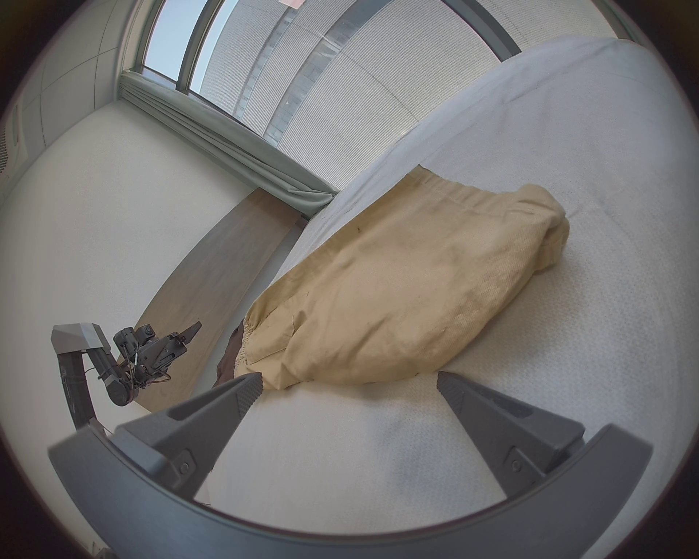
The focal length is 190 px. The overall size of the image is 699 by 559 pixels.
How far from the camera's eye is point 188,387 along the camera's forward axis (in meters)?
0.610

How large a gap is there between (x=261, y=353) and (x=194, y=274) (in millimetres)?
843

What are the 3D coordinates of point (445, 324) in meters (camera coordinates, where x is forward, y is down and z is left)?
(0.088, 0.022, -0.049)

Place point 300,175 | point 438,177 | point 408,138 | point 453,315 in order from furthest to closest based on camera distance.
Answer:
point 300,175 → point 408,138 → point 438,177 → point 453,315

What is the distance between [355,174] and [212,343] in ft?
4.070

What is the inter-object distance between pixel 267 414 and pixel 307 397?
101 millimetres

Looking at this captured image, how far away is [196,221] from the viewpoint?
35.50 inches

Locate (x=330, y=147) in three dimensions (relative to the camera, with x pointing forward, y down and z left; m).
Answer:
(1.009, -0.813, 0.115)

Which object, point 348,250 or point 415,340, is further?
point 348,250

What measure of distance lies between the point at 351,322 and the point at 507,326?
10.7cm

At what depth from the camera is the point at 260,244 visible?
107.3 centimetres

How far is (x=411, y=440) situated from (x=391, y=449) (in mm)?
15

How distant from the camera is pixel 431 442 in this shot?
2.80 inches

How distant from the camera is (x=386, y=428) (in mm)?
95

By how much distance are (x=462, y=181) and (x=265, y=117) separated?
1372 millimetres

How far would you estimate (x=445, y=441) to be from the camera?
0.067 metres

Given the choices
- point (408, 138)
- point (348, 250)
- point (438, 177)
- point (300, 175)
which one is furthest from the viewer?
point (300, 175)

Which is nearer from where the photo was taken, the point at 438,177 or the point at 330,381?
the point at 330,381

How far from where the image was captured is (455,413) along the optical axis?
0.069 m

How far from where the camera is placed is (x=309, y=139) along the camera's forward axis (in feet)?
3.241

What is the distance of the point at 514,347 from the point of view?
0.068 metres

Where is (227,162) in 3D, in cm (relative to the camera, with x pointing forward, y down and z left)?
(99.2, -77.7, 80.3)

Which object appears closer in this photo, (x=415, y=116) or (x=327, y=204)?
(x=415, y=116)
